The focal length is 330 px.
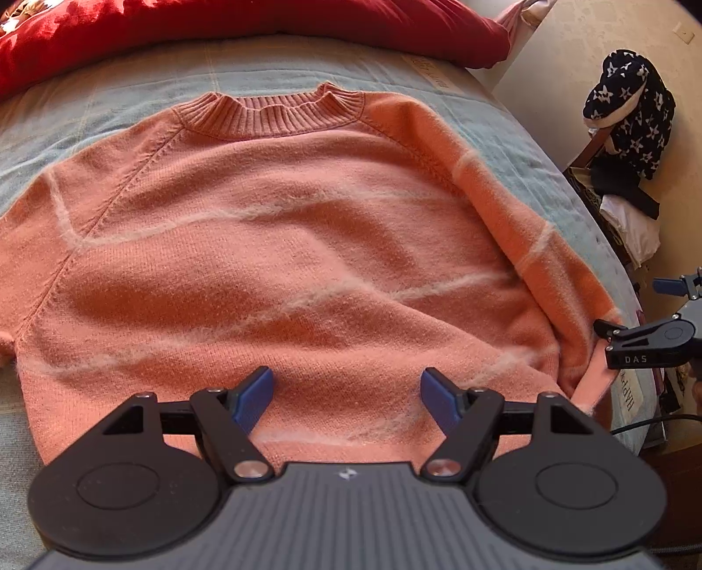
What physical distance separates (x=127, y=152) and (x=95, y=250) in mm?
110

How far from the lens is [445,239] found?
0.27 meters

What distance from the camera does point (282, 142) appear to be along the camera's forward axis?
0.26 m

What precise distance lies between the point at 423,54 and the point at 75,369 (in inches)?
29.80

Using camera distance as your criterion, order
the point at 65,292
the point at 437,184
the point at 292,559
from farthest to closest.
the point at 437,184 > the point at 65,292 > the point at 292,559

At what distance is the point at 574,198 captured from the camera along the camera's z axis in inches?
18.89

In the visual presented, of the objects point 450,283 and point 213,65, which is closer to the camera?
point 450,283

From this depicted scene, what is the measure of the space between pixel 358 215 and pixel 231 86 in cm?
24.0

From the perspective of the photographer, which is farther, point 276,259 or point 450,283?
point 450,283

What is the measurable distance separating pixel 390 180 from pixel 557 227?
280 millimetres

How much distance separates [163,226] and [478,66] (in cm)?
81.2

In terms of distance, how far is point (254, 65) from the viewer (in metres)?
0.34

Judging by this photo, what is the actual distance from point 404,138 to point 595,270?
1.127ft

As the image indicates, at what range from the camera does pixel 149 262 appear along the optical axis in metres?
0.18

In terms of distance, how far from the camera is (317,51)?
0.41 m

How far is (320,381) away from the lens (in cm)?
17.7

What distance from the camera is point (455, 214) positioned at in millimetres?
293

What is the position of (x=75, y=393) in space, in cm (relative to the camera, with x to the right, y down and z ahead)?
(-15.8, 5.6, 13.5)

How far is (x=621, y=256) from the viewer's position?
768 millimetres

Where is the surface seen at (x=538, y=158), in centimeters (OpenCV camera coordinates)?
(34.4, -24.8, 48.4)

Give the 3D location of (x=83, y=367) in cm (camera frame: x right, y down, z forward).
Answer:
(-15.5, 4.2, 14.2)

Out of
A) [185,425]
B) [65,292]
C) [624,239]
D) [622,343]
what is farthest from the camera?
[624,239]
